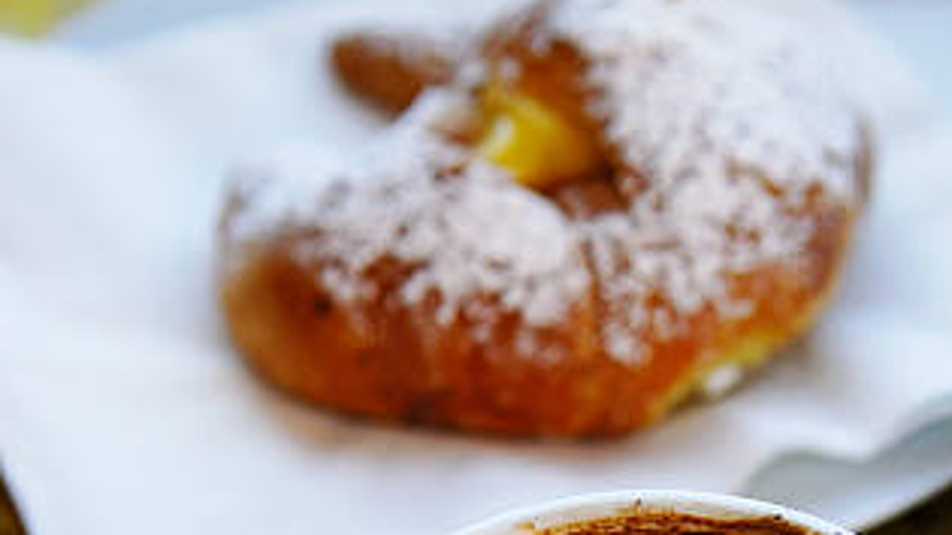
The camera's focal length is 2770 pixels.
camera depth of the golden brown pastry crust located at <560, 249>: 48.4 cm
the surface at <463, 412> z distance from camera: 47.8 cm
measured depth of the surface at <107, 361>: 48.9 cm
